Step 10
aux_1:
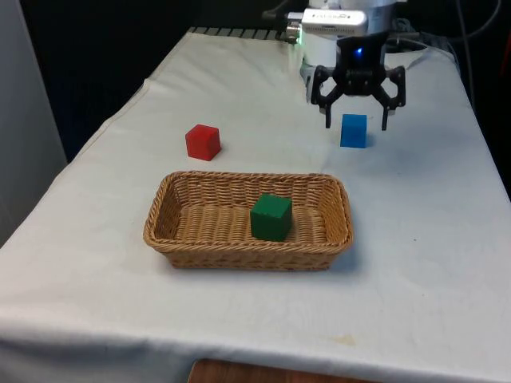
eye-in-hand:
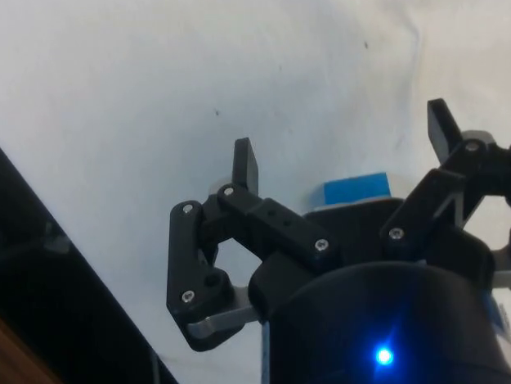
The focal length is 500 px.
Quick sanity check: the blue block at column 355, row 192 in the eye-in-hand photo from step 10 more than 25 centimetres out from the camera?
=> yes
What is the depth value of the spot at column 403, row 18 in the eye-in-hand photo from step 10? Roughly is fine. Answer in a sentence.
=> Seen from the camera, the spot at column 403, row 18 in the eye-in-hand photo from step 10 lies at a depth of 31 centimetres.
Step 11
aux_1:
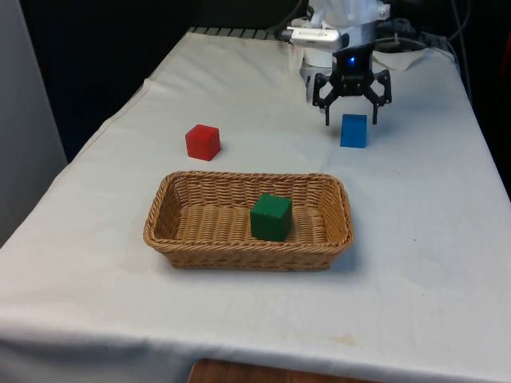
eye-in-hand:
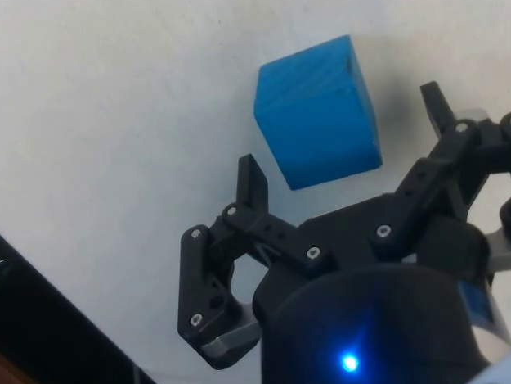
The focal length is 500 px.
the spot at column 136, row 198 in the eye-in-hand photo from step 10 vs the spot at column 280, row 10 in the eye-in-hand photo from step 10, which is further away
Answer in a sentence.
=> Given the spot at column 136, row 198 in the eye-in-hand photo from step 10 and the spot at column 280, row 10 in the eye-in-hand photo from step 10, the farther one from the lens is the spot at column 136, row 198 in the eye-in-hand photo from step 10.
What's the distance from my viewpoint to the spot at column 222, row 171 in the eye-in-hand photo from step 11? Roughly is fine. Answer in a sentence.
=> The picture puts the spot at column 222, row 171 in the eye-in-hand photo from step 11 at a depth of 31 centimetres.
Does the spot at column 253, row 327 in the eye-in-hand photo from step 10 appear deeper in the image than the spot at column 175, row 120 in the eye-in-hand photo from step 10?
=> yes
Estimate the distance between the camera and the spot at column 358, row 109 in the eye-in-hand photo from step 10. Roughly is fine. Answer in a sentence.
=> The spot at column 358, row 109 in the eye-in-hand photo from step 10 lies at roughly 35 centimetres from the camera.
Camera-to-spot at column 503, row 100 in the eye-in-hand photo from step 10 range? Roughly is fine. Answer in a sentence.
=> Measured from the camera, the spot at column 503, row 100 in the eye-in-hand photo from step 10 is 34 centimetres away.
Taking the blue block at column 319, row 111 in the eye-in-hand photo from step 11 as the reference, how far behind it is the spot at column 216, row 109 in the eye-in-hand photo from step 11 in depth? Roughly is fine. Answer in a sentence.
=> The depth gap between the blue block at column 319, row 111 in the eye-in-hand photo from step 11 and the farther spot at column 216, row 109 in the eye-in-hand photo from step 11 is 7 centimetres.
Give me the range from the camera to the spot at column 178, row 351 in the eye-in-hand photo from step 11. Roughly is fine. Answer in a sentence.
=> In camera coordinates, the spot at column 178, row 351 in the eye-in-hand photo from step 11 has a depth of 46 centimetres.
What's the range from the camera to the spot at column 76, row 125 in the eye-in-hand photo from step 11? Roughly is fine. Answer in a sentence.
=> Looking through the camera, the spot at column 76, row 125 in the eye-in-hand photo from step 11 is about 30 centimetres away.
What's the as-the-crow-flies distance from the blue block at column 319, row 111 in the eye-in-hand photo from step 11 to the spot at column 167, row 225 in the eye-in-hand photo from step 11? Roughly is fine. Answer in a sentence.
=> The spot at column 167, row 225 in the eye-in-hand photo from step 11 lies at a distance from the blue block at column 319, row 111 in the eye-in-hand photo from step 11 of about 17 centimetres.
